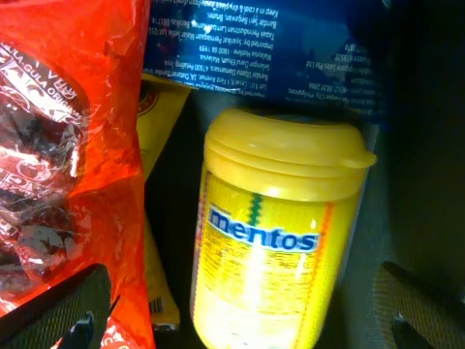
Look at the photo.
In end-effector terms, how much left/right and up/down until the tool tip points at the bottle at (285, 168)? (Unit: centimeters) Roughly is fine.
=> Right 1 centimeter, then up 4 centimeters
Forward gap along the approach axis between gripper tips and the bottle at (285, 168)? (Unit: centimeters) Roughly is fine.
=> Approx. 1 centimeter
